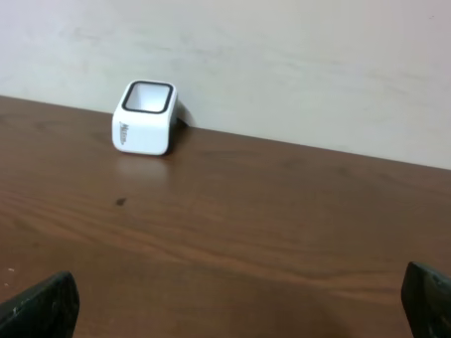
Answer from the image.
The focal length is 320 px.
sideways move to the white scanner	134 mm left.
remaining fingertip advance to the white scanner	397 mm.
